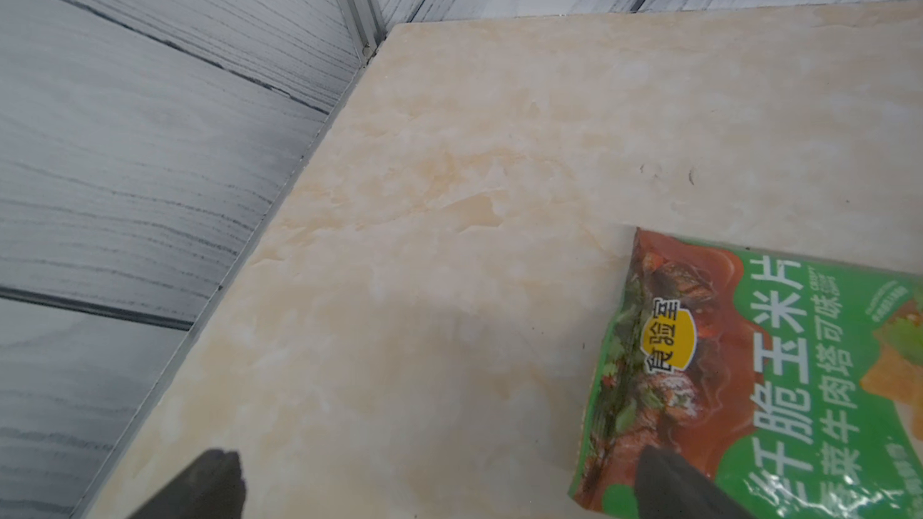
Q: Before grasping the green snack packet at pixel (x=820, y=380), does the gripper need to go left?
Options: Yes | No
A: No
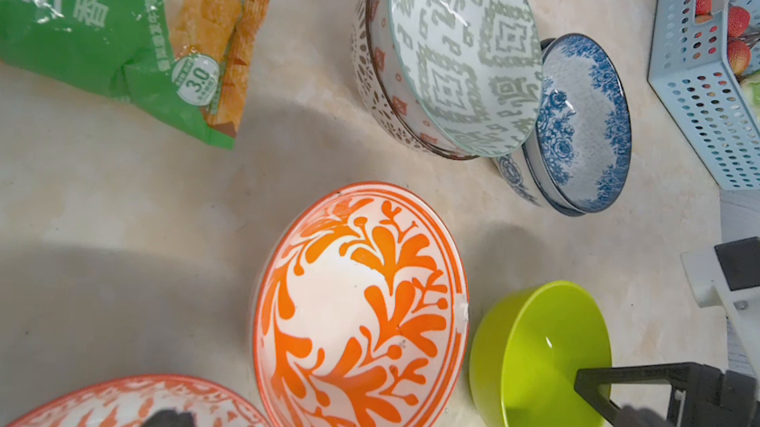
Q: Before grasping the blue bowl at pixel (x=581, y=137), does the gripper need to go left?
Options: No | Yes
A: No
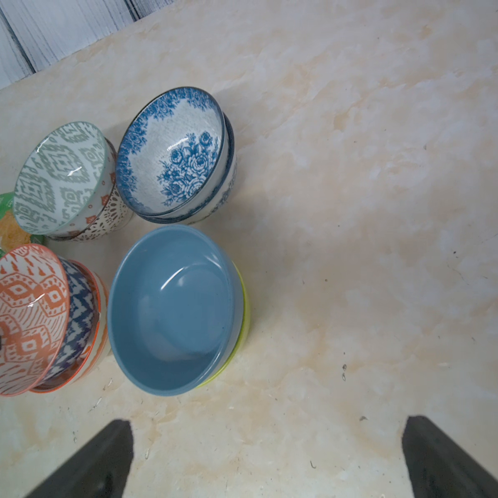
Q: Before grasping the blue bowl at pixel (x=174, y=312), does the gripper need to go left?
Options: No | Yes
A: Yes
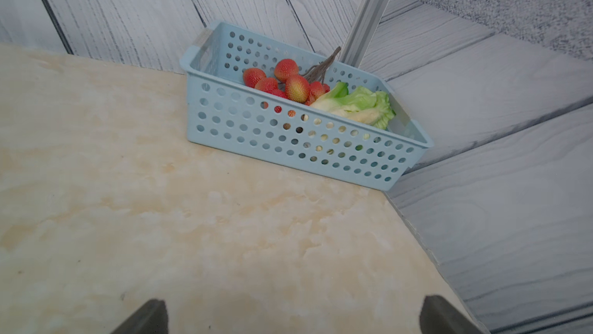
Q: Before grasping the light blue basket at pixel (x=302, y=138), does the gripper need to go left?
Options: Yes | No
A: No
